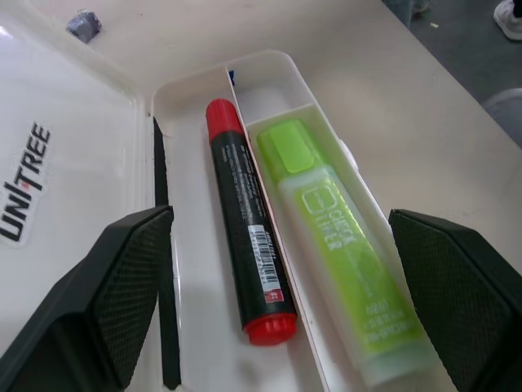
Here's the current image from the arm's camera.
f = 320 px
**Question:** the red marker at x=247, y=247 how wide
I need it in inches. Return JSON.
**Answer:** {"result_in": 0.7}

